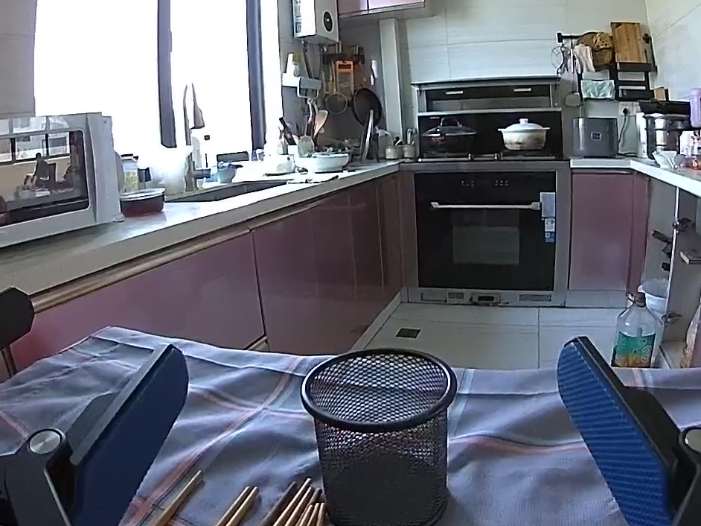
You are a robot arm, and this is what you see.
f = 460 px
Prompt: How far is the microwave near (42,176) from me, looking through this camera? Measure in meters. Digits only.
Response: 0.73

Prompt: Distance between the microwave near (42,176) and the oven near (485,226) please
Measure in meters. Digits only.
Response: 2.06

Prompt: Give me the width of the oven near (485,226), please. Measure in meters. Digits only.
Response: 0.76

